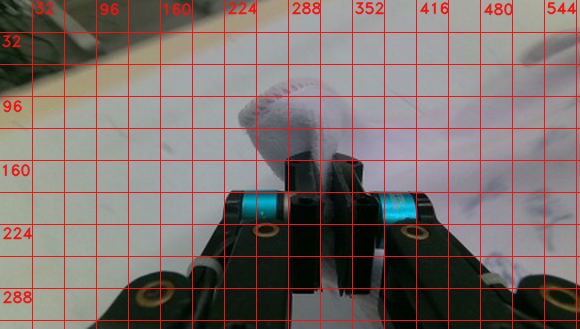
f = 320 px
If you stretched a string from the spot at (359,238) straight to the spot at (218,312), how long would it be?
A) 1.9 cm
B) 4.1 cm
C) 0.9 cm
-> B) 4.1 cm
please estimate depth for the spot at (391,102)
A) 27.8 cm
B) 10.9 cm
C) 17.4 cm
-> A) 27.8 cm
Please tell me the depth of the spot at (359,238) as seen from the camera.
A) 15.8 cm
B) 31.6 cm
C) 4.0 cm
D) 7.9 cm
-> D) 7.9 cm
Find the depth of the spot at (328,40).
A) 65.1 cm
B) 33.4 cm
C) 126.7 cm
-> B) 33.4 cm
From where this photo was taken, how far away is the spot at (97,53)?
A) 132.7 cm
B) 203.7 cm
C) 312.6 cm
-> A) 132.7 cm
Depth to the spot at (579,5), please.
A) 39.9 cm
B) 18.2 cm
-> A) 39.9 cm
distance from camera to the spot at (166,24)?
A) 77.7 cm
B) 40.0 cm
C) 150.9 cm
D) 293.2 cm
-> C) 150.9 cm
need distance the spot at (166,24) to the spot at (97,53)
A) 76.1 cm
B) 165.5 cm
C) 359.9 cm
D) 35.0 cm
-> D) 35.0 cm
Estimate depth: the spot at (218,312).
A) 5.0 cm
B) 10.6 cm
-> A) 5.0 cm
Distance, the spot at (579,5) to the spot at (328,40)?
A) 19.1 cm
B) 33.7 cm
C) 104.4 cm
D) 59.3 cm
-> B) 33.7 cm
